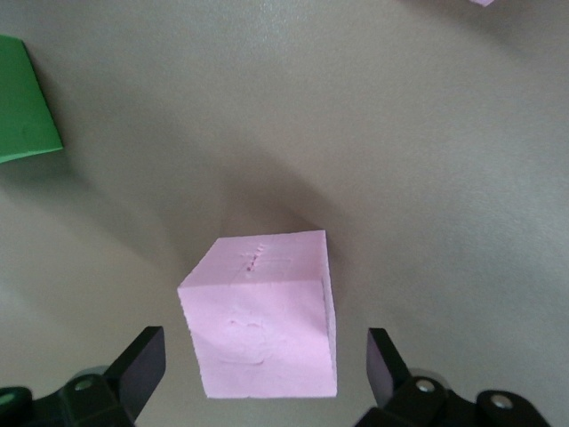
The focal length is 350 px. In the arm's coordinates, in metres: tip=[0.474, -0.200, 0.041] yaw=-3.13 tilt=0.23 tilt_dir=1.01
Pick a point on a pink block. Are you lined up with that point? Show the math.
Pink block: pixel (258, 306)
Where the gripper would land: (265, 347)
Error right in the picture: about 0.000 m
Error up in the picture: about 0.029 m
Picture right, in the arm's axes = (cos(yaw), sin(yaw)) = (cos(-3.13), sin(-3.13)) = (-1.000, -0.012)
Picture up, in the arm's axes = (-sin(yaw), cos(yaw)) = (0.012, -1.000)
Move = error right * picture right + error up * picture up = 0.000 * (-1.000, -0.012) + 0.029 * (0.012, -1.000) = (0.000, -0.029) m
Goal = tip + move = (0.474, -0.200) + (0.000, -0.029) = (0.474, -0.229) m
Length of the move = sqrt(0.000^2 + (-0.029)^2) = 0.029 m
Lined up (within 0.02 m)? 0.029 >= 0.02, so no
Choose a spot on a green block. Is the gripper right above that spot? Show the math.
Green block: pixel (28, 132)
Where the gripper would land: (265, 347)
Error right in the picture: about -0.128 m
Error up in the picture: about 0.101 m
Picture right, in the arm's axes = (cos(yaw), sin(yaw)) = (cos(-3.13), sin(-3.13)) = (-1.000, -0.012)
Picture up, in the arm's axes = (-sin(yaw), cos(yaw)) = (0.012, -1.000)
Move = error right * picture right + error up * picture up = -0.128 * (-1.000, -0.012) + 0.101 * (0.012, -1.000) = (0.129, -0.099) m
Goal = tip + move = (0.474, -0.200) + (0.129, -0.099) = (0.603, -0.299) m
Length of the move = sqrt(0.129^2 + (-0.099)^2) = 0.163 m
Lined up (within 0.02 m)? 0.163 >= 0.02, so no
